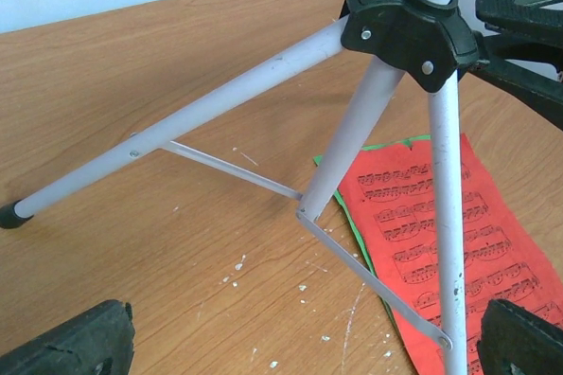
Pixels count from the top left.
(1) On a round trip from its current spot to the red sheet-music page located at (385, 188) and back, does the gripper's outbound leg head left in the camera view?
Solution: no
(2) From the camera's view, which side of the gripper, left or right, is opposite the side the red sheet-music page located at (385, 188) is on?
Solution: left
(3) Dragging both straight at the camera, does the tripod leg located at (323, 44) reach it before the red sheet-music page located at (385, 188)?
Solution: yes
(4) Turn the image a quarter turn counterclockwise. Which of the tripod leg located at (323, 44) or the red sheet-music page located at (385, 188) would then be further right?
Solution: the red sheet-music page
